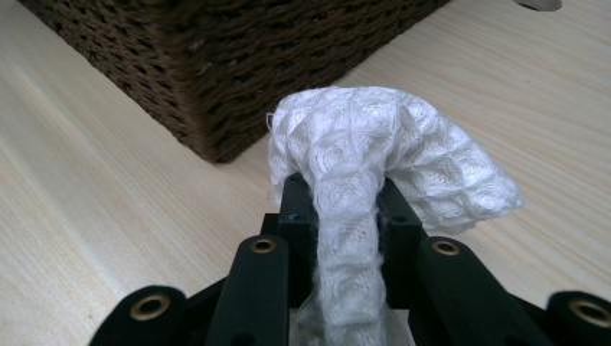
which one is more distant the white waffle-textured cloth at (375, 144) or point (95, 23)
Point (95, 23).
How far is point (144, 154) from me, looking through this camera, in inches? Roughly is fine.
7 in.
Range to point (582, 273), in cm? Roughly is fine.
15 cm.
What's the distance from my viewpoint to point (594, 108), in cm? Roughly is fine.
22 cm.
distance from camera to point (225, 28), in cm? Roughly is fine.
13 cm.
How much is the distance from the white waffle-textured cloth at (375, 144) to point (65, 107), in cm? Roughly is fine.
21 cm.
